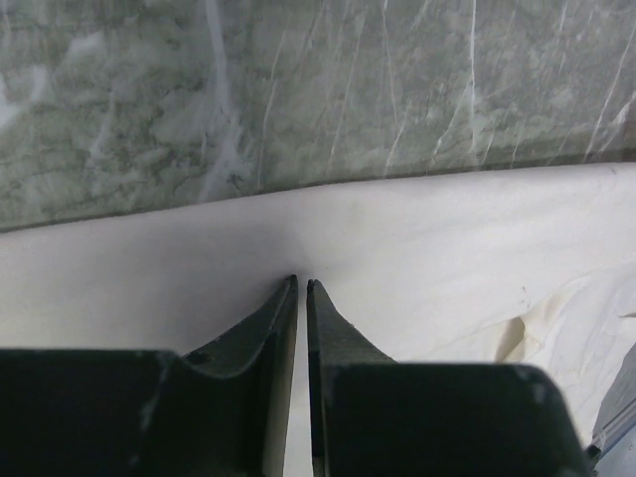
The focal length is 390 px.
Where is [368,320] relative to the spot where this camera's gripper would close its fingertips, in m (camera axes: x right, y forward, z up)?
(0.030, 0.030, -0.019)

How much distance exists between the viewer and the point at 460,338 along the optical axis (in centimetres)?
23.0

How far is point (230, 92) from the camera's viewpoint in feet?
0.379

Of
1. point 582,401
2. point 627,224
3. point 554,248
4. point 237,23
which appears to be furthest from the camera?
point 582,401

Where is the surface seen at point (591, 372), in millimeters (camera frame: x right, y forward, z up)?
(279, 391, -133)

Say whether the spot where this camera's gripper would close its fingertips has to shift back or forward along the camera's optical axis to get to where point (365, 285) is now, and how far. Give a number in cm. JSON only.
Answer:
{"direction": "forward", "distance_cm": 2.2}

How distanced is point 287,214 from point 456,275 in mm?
110

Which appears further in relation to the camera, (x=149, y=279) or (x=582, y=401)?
(x=582, y=401)

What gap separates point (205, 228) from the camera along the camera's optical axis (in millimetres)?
125

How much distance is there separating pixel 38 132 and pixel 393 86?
11.4 cm

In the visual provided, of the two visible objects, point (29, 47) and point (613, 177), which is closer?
point (29, 47)

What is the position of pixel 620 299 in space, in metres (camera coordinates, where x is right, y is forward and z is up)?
(0.285, 0.360, -0.055)

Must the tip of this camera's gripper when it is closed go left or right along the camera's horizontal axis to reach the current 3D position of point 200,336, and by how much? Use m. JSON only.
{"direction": "left", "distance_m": 0.035}

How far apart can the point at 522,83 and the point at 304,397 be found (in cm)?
20.3

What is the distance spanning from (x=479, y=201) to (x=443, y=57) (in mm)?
72

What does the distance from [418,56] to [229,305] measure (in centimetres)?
11.7

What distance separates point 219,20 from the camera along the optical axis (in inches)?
4.22

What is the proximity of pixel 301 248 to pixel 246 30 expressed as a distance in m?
0.074

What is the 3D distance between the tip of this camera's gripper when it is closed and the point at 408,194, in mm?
62

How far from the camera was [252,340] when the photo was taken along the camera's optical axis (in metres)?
0.086

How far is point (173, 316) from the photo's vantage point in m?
0.129

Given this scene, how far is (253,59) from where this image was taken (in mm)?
116

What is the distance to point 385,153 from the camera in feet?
0.509

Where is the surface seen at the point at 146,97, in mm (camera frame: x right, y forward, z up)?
(-46, 104, 39)

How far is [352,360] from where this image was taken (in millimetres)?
75

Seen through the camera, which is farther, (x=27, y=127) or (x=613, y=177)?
(x=613, y=177)

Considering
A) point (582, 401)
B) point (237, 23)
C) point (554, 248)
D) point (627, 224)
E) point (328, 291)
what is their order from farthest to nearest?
1. point (582, 401)
2. point (627, 224)
3. point (554, 248)
4. point (328, 291)
5. point (237, 23)
